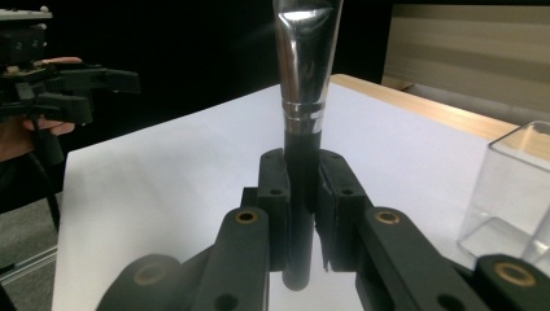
From where the picture was taken, the brush at x=305, y=97 is about 7.0 centimeters away.
Subtracting the depth of the surface at x=541, y=87 from that of the surface at x=402, y=34 gives 39.1 centimeters.
The surface at x=523, y=202 lies at roughly 18.1 centimeters from the camera.
From the lens, the surface at x=69, y=157 is about 46.8 centimeters away.
Of the surface at x=453, y=27 and the surface at x=82, y=213, the shallower in depth is the surface at x=82, y=213.
The surface at x=449, y=29 is at a depth of 132.9 centimeters.
The 3D distance between the brush at x=305, y=97 and the surface at x=449, y=29 comes to 161.4 centimeters.
